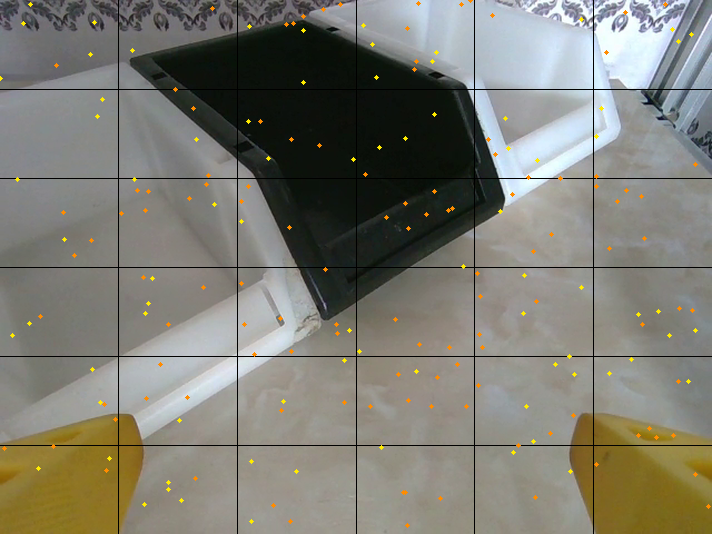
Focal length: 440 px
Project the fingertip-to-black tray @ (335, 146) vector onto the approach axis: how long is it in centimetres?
About 25.4 cm.
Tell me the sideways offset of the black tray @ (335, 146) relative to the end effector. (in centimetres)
Left 1.4 cm.
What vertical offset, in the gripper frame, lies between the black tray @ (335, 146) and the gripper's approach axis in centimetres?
Up 1.7 cm.
